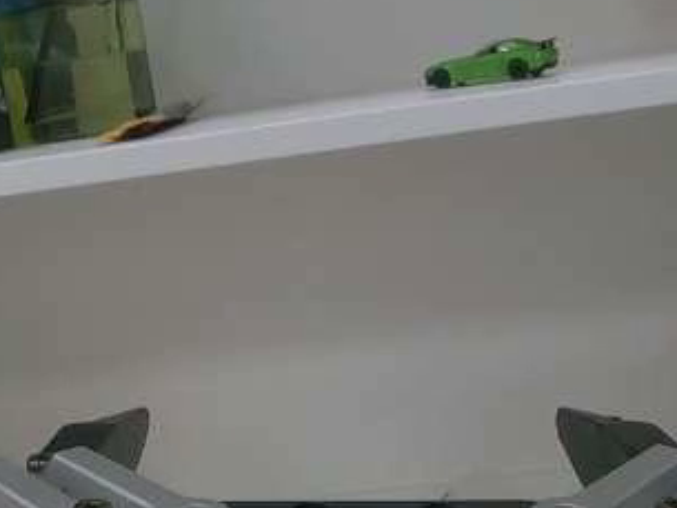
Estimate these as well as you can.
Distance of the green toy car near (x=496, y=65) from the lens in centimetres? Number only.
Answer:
52.4
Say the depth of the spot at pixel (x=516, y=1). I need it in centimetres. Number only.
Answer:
67.2
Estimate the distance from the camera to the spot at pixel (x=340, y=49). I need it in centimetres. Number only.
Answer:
68.2
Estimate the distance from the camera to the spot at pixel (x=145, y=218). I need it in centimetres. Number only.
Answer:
71.6
